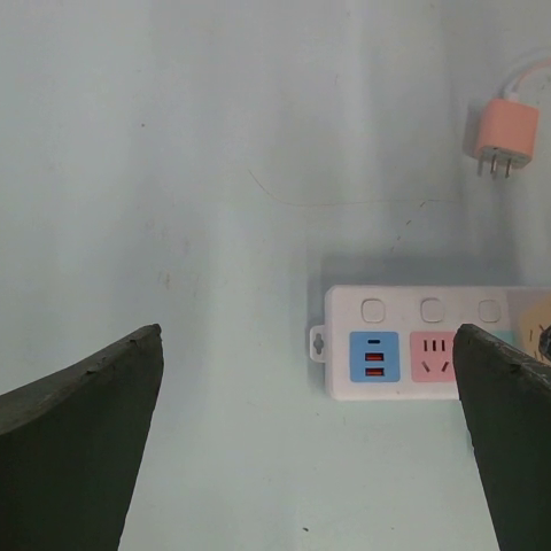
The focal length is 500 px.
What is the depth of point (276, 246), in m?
0.377
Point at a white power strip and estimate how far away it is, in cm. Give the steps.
Pixel: (381, 344)
Edge pixels: (429, 287), (429, 398)
Apparent span = 398 - 287 = 111 px
True span ~ 7.6 cm
Depth = focal length * true span / apparent span = 500 * 7.6 / 111 = 34.2 cm
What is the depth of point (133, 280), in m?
0.364
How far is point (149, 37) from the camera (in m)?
0.408
